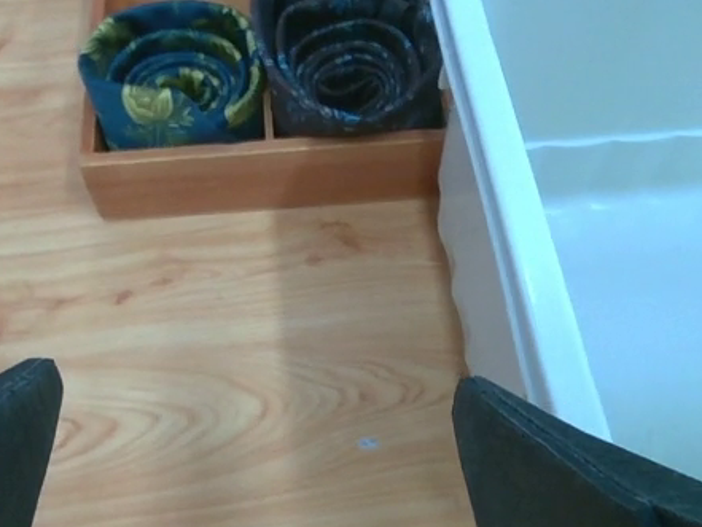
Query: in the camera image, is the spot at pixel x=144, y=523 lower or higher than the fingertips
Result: Lower
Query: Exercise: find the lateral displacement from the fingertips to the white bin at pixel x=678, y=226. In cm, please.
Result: 20.6 centimetres to the right
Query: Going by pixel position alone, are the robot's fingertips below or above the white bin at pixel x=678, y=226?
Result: Below
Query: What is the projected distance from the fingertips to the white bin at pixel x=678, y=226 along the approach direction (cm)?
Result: Approx. 16.5 centimetres
